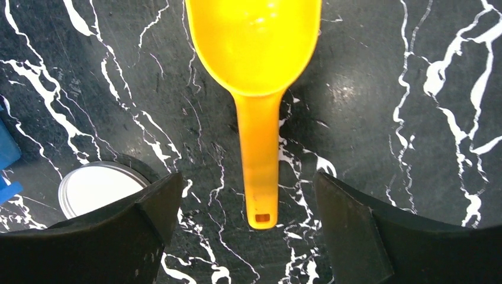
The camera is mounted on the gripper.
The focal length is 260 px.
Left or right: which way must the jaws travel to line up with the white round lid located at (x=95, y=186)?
left
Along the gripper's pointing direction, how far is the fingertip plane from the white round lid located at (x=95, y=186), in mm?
The white round lid located at (x=95, y=186) is 28 mm ahead.
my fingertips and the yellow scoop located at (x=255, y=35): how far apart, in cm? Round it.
Roughly 8 cm.
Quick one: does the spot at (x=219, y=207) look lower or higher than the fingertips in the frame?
The spot at (x=219, y=207) is lower in the frame.
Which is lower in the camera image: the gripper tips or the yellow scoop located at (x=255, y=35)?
In the camera image, the gripper tips appear lower than the yellow scoop located at (x=255, y=35).
